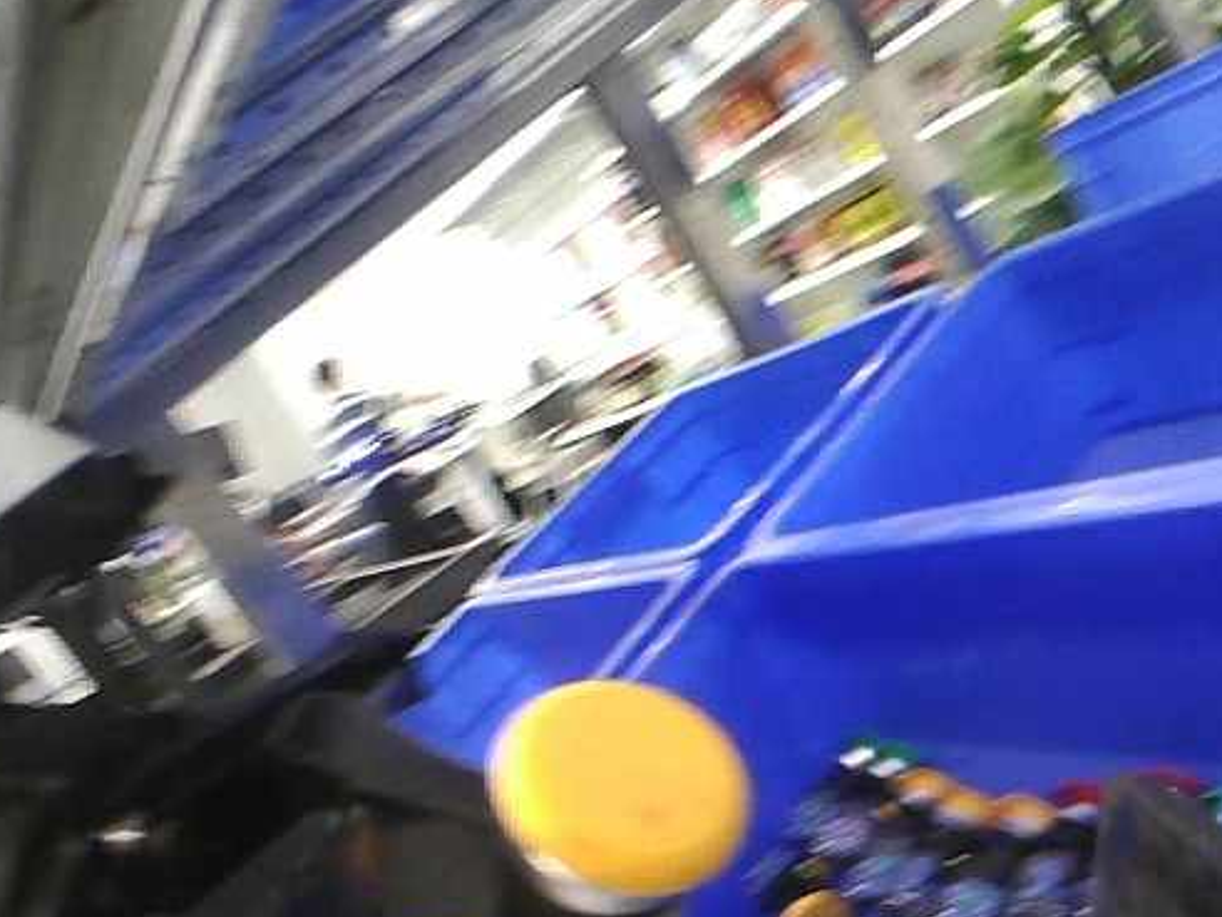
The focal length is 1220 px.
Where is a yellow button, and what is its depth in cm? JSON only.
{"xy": [617, 784], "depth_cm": 17.6}
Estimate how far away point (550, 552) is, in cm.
119.6
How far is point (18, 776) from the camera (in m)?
0.213
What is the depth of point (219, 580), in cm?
105.4
